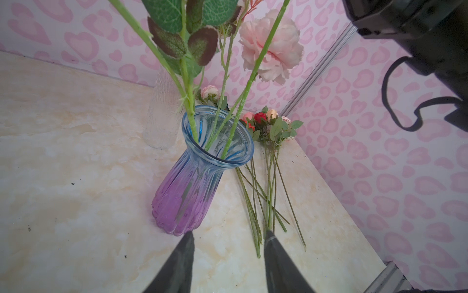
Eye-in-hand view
Prompt: Would moving the gripper left in the camera's view bring it closer to the pale pink flower at (283, 56)?
Response: no

Prompt: In a sideways sweep starting at the far right edge of the camera view, does the gripper line up with the vase at (186, 191) before or after its current spot?
Response: after

Prompt: Would it be false to say the pale pink flower at (283, 56) is to the left of the vase at (186, 191) from the camera's view?
Response: yes

